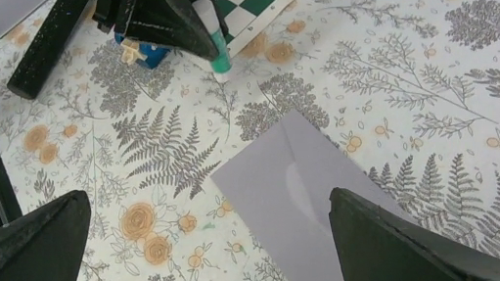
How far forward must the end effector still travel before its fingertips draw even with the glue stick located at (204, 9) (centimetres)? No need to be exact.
Along the gripper's pointing direction, the glue stick located at (204, 9) lies ahead of the fingertips by 22 centimetres.
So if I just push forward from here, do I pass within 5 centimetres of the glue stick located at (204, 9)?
no
